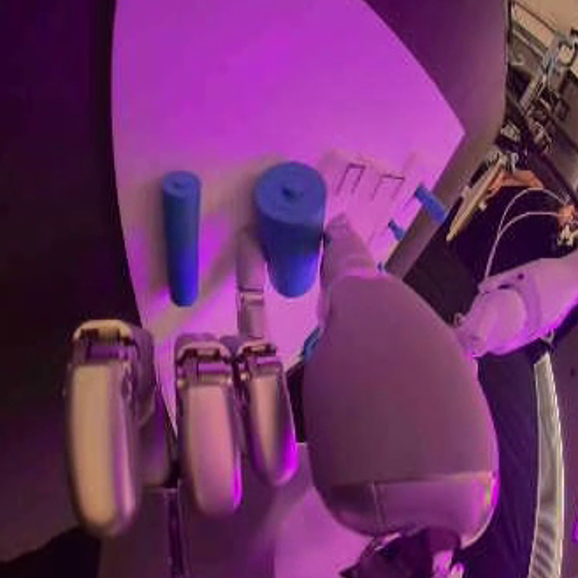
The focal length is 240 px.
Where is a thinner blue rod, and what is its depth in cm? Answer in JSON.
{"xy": [181, 234], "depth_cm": 7.6}
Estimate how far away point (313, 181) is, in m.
0.107
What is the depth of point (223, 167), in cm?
8.9
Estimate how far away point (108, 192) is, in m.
0.062
